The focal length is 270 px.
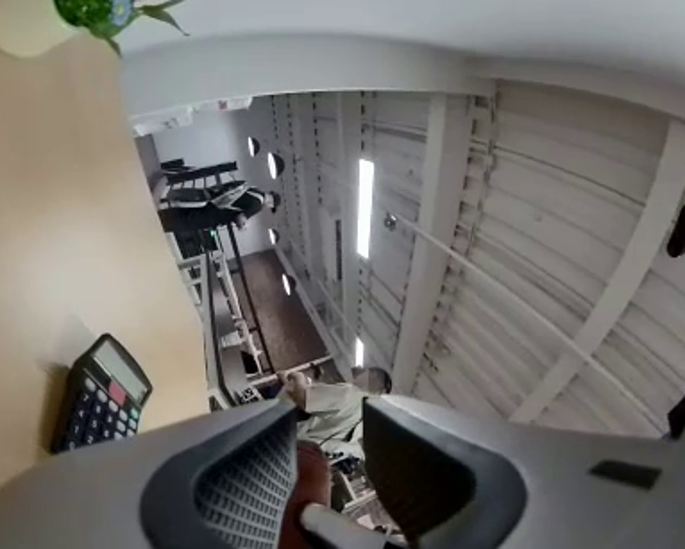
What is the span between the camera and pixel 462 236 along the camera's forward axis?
2.600 meters

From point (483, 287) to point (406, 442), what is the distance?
2.854 metres

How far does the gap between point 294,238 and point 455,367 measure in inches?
141.23

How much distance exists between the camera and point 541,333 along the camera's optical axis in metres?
2.031

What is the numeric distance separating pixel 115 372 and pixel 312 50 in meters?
1.405

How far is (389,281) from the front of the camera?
406.7 centimetres

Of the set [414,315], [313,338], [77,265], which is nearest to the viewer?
[77,265]

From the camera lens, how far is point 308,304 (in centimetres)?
505.7

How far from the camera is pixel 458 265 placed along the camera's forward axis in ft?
9.196

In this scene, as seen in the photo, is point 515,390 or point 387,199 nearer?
point 515,390

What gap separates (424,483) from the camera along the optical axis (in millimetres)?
75

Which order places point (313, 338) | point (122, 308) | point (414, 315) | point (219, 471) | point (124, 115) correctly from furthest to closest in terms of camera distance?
point (313, 338) → point (414, 315) → point (124, 115) → point (122, 308) → point (219, 471)

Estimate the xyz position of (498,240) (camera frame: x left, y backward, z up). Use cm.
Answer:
(-137.8, -220.4, 29.2)

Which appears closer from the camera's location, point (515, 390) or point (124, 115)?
point (124, 115)

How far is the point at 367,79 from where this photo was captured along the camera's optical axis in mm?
1233

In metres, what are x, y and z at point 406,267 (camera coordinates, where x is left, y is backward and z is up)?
(-0.873, -3.595, 0.095)

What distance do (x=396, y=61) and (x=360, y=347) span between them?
4470 mm

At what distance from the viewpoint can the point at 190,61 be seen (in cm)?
82.6

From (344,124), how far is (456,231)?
2.252 meters

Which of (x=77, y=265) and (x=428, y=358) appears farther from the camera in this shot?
(x=428, y=358)

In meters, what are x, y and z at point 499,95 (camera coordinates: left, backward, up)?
(-1.227, -1.672, 1.358)

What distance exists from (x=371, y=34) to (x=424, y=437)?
149.4 cm

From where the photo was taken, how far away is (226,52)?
87.0cm
